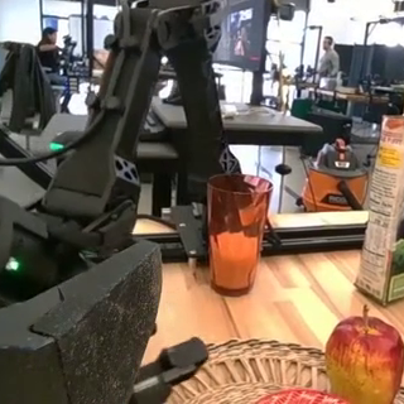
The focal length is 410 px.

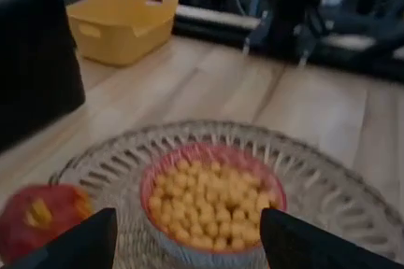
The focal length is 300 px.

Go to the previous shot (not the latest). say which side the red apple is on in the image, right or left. Right.
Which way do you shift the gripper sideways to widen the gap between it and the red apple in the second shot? Right.
